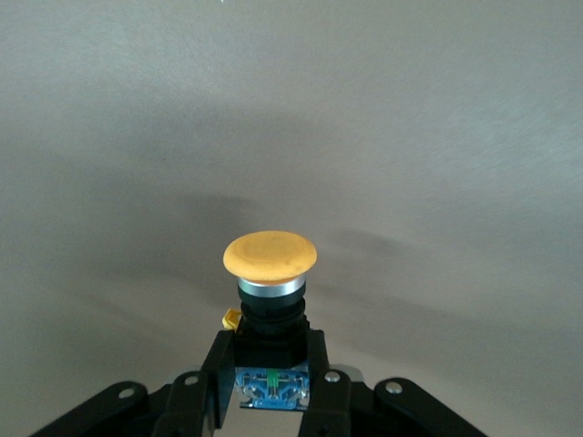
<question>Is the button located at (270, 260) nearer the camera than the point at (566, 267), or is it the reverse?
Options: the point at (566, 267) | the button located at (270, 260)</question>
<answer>the button located at (270, 260)</answer>
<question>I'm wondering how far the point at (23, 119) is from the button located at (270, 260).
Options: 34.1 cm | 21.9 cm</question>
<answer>21.9 cm</answer>
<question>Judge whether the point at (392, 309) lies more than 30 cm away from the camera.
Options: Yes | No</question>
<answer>No</answer>
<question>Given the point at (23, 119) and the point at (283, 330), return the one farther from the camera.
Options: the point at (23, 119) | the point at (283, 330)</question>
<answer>the point at (23, 119)</answer>
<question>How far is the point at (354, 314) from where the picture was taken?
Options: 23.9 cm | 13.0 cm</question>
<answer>23.9 cm</answer>
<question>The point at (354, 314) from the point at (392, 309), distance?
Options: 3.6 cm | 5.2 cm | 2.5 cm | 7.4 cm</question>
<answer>2.5 cm</answer>
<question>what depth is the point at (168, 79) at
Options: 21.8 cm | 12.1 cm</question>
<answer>21.8 cm</answer>
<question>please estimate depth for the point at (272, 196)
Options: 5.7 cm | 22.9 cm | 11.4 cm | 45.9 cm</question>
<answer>22.9 cm</answer>
